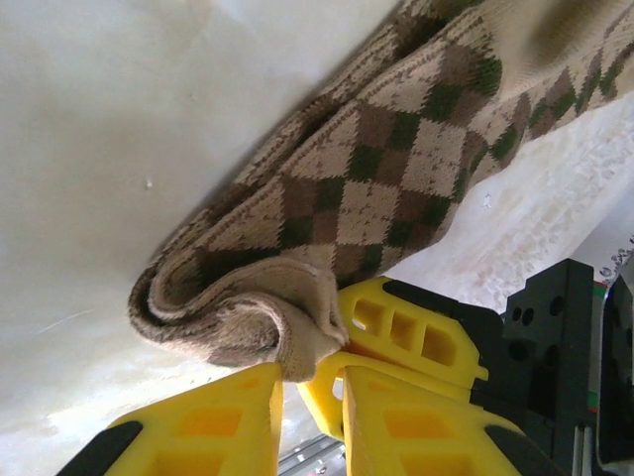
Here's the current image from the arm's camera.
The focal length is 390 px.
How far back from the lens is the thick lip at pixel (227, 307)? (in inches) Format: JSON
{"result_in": 3.5}

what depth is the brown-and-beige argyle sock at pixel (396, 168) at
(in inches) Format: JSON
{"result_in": 4.7}

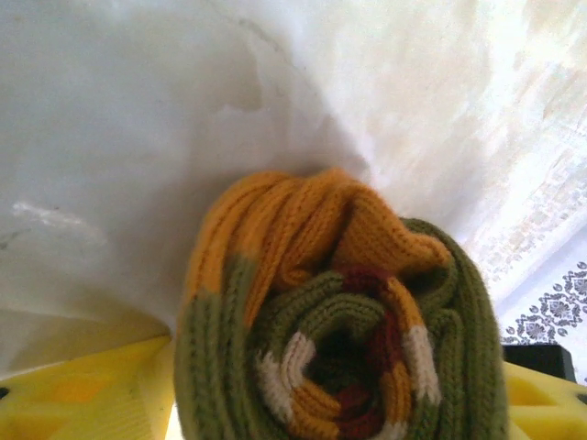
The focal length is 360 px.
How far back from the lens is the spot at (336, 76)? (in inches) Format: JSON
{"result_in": 2.6}

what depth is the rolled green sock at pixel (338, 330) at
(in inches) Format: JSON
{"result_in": 2.7}

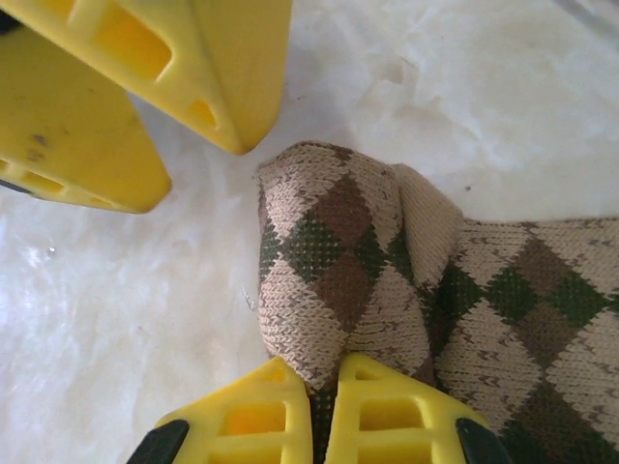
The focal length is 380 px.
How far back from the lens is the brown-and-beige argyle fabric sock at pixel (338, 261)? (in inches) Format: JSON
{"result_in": 3.4}

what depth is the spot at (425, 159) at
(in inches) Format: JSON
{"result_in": 5.4}

